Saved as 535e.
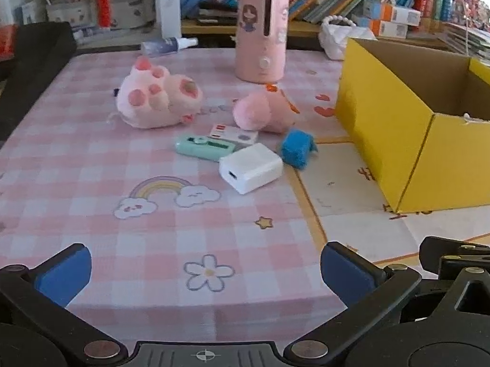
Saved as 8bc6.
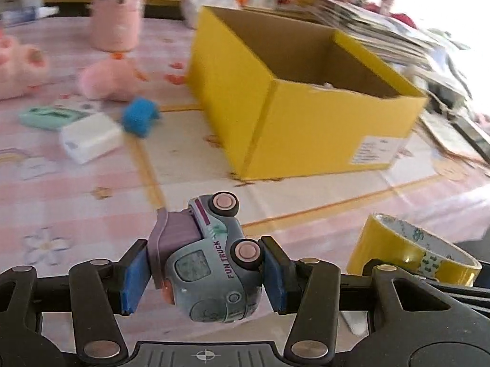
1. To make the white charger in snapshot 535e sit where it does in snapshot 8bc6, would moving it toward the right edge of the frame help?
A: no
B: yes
A
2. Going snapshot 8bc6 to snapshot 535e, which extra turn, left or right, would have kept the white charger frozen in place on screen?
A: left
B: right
B
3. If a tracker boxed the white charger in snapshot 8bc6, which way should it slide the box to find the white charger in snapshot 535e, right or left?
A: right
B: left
A
